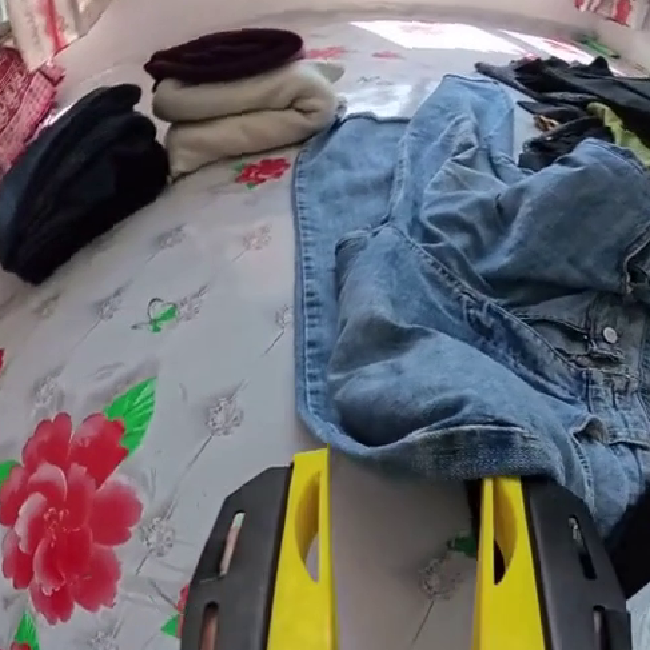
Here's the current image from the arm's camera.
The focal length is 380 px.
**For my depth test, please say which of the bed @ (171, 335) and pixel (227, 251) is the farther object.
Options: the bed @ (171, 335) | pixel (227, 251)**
pixel (227, 251)

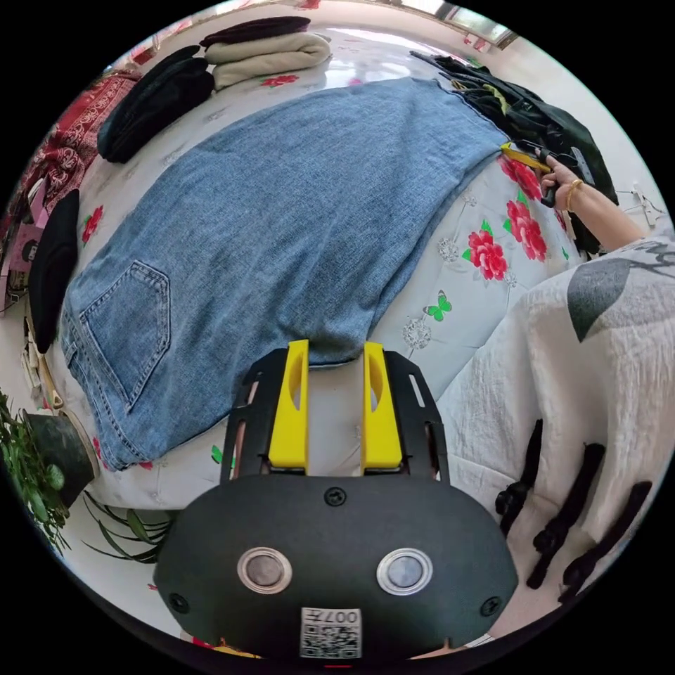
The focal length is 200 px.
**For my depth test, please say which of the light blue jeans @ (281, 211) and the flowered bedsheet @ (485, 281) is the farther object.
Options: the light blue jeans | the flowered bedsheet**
the flowered bedsheet

